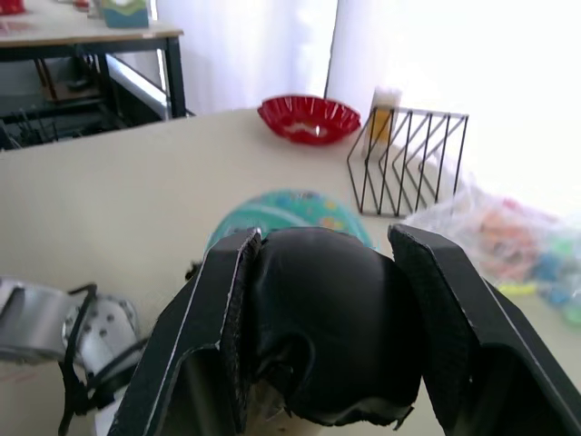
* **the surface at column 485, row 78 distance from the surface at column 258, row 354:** 33.1 in.
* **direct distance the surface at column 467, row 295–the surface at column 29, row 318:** 13.1 in.
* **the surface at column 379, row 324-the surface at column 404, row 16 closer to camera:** The surface at column 379, row 324.
